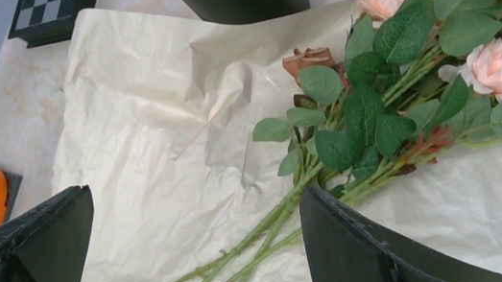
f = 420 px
Q: Out of the paper @ [177, 81] and the bouquet @ [473, 68], which is closer to where the gripper's fingertips are?
A: The bouquet
Q: Say the robot moves its gripper 100 millimeters forward in the direction it's pointing. Would the fingertips end up past where they'd be level with the brown rose @ [318, 57]? True or false?
A: False
Q: Left or right: which way does the brown rose @ [318, 57] travel to reach the paper @ [177, 81] in this shot?
A: Left
